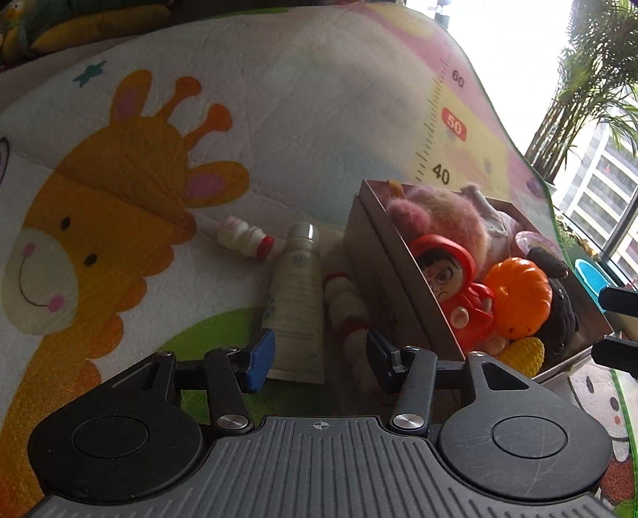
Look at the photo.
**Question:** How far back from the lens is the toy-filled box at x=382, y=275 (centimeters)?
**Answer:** 21.4 cm, roughly.

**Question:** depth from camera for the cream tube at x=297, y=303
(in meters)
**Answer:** The camera is 0.203 m from the cream tube at x=297, y=303.

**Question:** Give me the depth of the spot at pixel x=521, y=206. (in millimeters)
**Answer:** Somewhere near 397 mm.

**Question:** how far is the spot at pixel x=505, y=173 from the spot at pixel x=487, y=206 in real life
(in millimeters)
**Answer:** It comes to 238 mm.

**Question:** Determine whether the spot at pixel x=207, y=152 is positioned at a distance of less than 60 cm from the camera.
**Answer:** yes

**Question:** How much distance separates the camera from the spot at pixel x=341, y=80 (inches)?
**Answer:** About 11.2 in.

